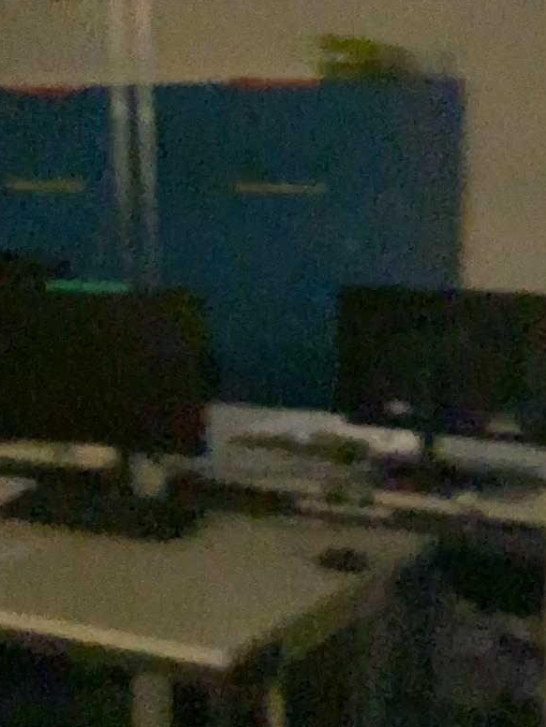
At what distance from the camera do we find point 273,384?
4876 millimetres

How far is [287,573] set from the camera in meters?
2.89

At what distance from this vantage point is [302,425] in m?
4.05

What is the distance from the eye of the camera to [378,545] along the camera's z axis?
121 inches

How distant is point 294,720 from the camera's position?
9.65ft

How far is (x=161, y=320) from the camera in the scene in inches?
129
